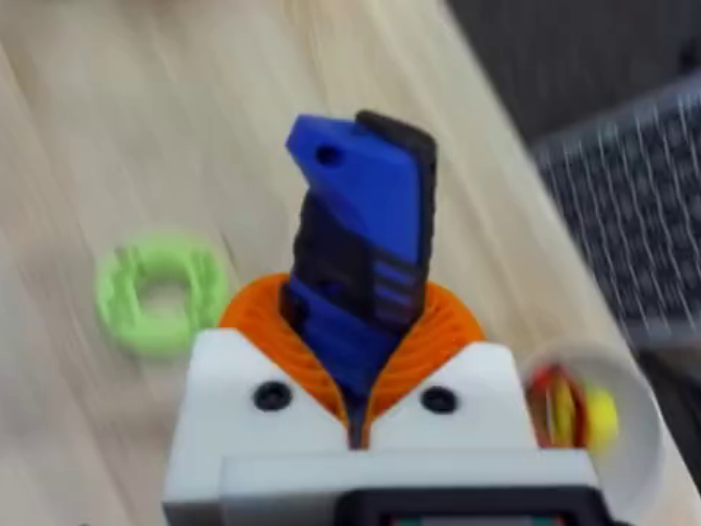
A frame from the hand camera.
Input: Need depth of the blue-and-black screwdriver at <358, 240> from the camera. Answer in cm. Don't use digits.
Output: sixteen centimetres
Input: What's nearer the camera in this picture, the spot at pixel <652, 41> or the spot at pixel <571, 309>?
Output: the spot at pixel <571, 309>
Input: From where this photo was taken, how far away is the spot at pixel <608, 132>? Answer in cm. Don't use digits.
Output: one hundred forty-six centimetres
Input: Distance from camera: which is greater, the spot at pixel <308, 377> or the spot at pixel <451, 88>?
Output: the spot at pixel <451, 88>
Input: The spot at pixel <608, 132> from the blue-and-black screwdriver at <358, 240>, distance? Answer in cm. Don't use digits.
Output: one hundred fifty-one centimetres
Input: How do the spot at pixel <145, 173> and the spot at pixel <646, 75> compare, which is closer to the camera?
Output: the spot at pixel <145, 173>
